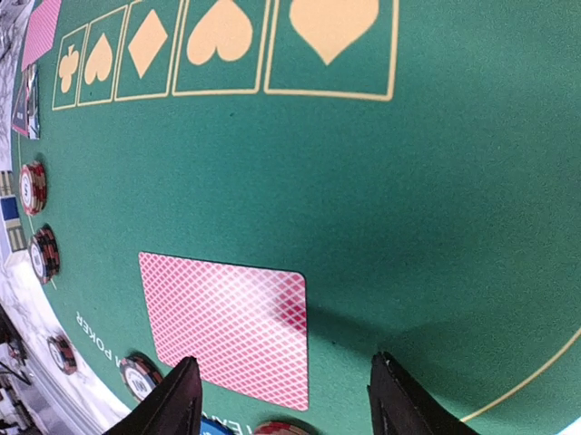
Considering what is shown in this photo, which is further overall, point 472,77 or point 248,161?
point 248,161

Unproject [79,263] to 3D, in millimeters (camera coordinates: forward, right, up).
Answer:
(179, -138, -33)

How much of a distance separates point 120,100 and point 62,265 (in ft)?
0.47

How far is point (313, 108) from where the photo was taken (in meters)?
0.09

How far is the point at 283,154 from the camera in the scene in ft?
0.33

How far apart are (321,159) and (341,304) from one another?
4.7 cm

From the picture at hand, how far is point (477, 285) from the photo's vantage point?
79mm

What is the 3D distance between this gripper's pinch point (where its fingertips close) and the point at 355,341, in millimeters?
26

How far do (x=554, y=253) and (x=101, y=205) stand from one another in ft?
0.66

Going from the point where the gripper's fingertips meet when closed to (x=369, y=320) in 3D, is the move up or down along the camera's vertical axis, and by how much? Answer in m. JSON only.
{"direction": "up", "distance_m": 0.017}

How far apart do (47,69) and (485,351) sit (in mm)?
312

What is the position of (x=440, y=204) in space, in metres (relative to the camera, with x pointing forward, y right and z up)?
(0.082, 0.045, 0.003)

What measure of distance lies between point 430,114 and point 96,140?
0.533ft

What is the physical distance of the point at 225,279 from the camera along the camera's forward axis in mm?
120

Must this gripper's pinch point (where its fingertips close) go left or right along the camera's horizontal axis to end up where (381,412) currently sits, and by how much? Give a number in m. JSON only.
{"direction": "right", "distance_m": 0.030}

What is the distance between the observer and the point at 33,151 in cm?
20.2

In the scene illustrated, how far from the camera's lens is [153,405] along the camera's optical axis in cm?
6.3

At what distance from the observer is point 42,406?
16.30 inches

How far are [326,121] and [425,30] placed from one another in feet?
0.14

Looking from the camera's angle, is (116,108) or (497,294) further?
(116,108)

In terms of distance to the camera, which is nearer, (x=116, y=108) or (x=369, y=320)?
(x=369, y=320)

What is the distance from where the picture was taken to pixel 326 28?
88 millimetres

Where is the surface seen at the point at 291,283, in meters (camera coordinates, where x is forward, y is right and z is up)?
(0.107, 0.003, -0.024)

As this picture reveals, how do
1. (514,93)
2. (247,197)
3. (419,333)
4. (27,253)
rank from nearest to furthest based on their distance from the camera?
1. (514,93)
2. (419,333)
3. (247,197)
4. (27,253)

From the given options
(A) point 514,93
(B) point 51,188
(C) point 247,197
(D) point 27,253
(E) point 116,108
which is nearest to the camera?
(A) point 514,93

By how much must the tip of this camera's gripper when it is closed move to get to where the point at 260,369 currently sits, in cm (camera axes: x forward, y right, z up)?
(2.6, -1.1, -1.3)

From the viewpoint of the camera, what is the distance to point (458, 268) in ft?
0.27
